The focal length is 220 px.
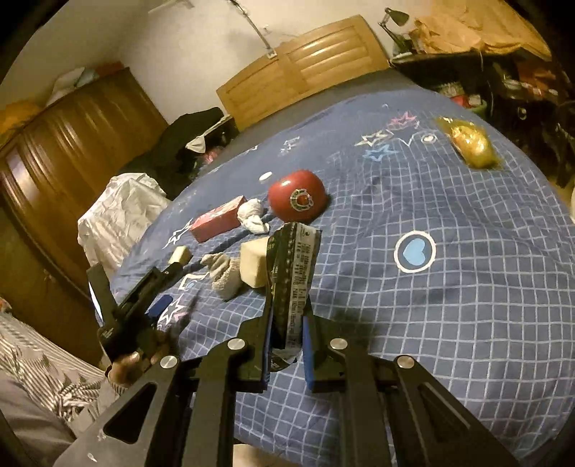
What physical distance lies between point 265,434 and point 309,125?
0.869m

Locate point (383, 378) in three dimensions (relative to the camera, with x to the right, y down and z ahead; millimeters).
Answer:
(33, 45, 60)

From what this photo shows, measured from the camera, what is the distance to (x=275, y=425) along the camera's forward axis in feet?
0.422

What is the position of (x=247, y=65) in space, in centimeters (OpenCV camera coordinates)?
(-35.1, -160.1, 146.5)

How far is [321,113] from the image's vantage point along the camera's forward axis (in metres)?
0.769

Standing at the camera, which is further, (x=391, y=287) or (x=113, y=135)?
(x=113, y=135)

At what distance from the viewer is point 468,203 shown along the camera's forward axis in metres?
0.161

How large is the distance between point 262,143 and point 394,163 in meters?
0.827

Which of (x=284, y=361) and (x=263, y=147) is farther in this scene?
(x=263, y=147)

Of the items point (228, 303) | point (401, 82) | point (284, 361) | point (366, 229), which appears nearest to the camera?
point (284, 361)

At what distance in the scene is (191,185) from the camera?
1207 millimetres

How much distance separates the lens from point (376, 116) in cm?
47.1

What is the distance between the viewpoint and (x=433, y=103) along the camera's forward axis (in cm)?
37.6

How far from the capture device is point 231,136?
6.022 feet

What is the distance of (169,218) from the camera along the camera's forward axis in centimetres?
88.8

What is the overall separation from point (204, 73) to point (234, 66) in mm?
350

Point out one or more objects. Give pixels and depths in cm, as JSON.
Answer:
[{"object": "dark wrapper", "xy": [291, 272], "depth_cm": 10.0}]
